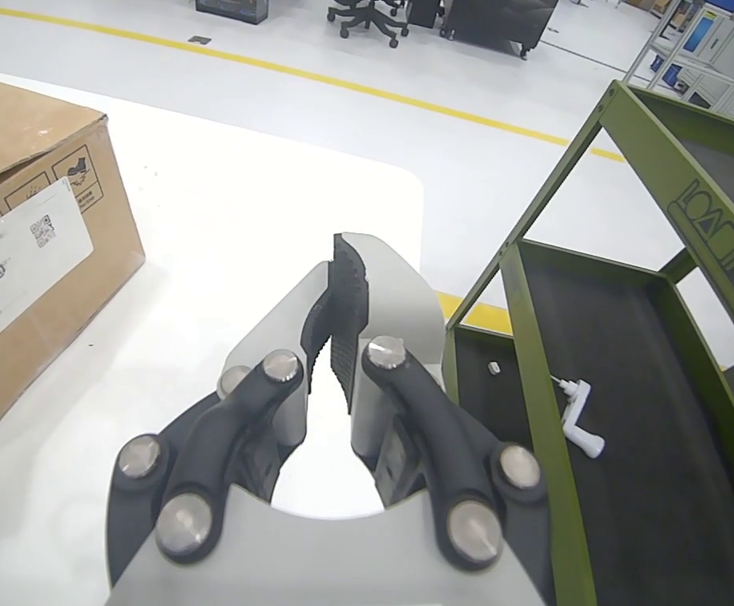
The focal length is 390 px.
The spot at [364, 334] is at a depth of 0.106 m.
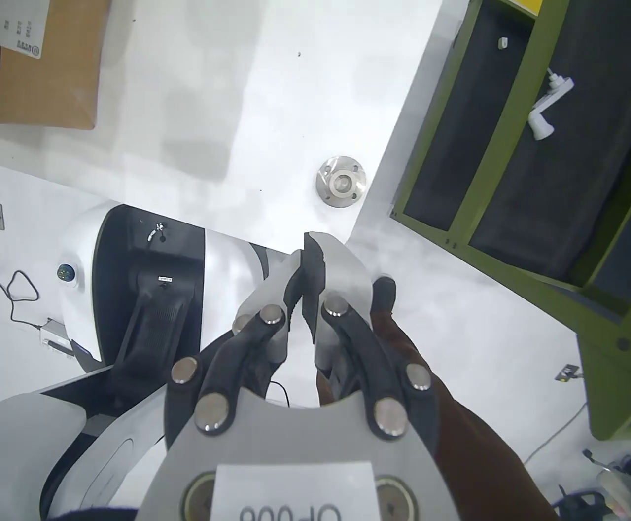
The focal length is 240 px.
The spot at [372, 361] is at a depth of 0.069 m.
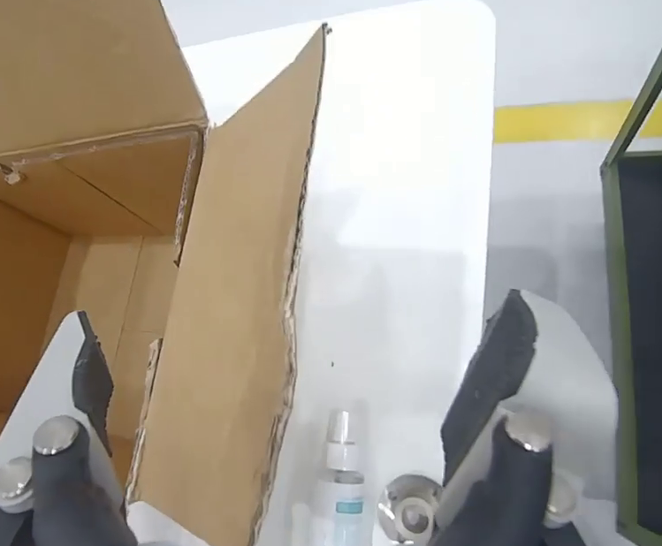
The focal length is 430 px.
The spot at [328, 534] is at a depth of 0.325 m.
